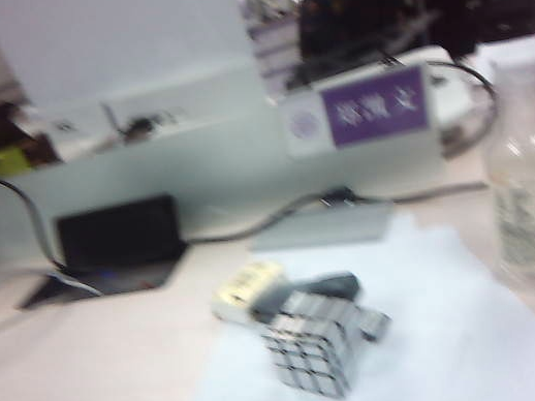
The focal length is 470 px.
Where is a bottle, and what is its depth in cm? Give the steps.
Location: (528, 158)
Edge pixels: (528, 51), (528, 281)
Size in pixels = 281 - 51 = 230 px
Actual size: about 19.0 cm
Depth = focal length * actual size / size in pixels = 470 * 19.0 / 230 = 38.8 cm
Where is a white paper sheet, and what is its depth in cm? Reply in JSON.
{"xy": [471, 396], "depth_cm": 34.3}
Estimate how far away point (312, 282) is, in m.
0.437
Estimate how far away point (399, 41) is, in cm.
81.7
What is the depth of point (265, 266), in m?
0.533
